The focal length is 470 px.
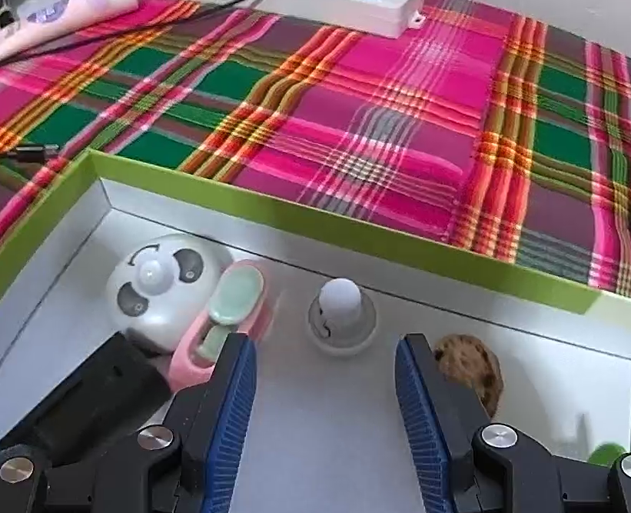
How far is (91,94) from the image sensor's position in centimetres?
26.2

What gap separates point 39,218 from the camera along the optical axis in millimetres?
158

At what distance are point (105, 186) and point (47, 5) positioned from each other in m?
0.335

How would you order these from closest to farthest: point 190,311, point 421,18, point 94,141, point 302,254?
point 190,311, point 302,254, point 94,141, point 421,18

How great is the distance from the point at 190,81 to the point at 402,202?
153 millimetres

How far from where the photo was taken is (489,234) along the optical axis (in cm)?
19.6

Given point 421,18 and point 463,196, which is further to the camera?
point 421,18

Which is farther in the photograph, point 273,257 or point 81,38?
point 81,38

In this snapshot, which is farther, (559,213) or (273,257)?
(559,213)

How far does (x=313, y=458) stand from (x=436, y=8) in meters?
0.350

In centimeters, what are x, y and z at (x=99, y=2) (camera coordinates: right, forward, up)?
(-17.4, 31.0, 20.0)

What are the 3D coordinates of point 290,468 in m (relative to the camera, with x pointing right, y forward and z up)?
(-0.008, 0.139, -0.067)

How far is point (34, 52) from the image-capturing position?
0.301 metres

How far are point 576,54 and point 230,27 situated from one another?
0.893 feet

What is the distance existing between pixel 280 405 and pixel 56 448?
0.074 m

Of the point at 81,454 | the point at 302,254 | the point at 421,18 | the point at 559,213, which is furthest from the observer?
the point at 421,18

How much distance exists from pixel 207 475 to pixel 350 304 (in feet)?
0.252

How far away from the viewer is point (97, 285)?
0.579 ft

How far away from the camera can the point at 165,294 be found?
15.4cm

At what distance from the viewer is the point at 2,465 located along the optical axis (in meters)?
0.065

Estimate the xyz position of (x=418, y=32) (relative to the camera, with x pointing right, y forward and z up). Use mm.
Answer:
(75, 312, 162)

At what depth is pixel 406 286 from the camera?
168 millimetres

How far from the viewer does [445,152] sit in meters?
0.228
